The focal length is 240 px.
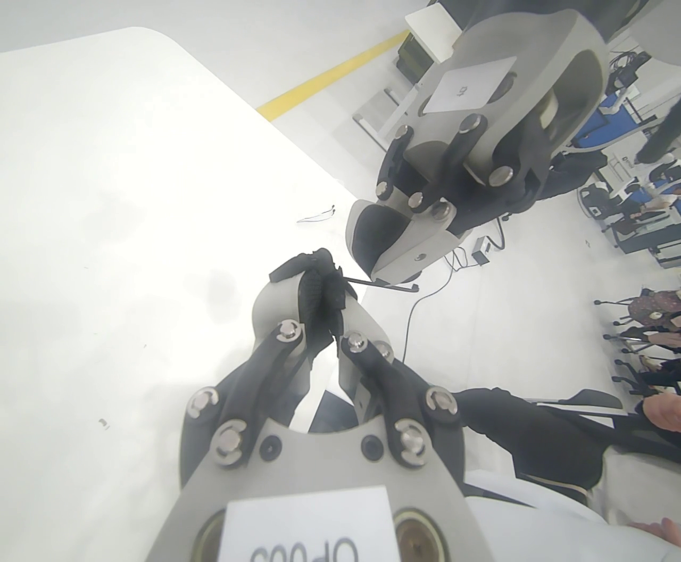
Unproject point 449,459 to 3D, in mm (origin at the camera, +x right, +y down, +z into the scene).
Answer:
(32, 47, 62)

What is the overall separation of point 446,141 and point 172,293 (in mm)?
328

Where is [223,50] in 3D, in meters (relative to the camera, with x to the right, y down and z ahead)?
(-0.626, -1.374, 1.424)

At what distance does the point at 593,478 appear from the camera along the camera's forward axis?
0.681m

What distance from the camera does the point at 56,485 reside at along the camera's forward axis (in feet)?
0.689

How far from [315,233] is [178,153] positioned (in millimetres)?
247

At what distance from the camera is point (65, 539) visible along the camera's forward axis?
0.664ft

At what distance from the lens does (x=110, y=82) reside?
0.355 m

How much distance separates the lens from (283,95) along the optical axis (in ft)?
5.052

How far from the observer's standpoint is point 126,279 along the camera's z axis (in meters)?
0.284

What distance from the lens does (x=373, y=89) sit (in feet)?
6.933

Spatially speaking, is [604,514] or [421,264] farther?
[604,514]

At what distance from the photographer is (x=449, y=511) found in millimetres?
50

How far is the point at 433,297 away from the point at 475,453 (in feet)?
3.116

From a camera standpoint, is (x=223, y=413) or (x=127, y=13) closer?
(x=223, y=413)

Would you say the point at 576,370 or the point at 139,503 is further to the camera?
the point at 576,370

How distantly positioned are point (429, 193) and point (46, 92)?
0.501 metres
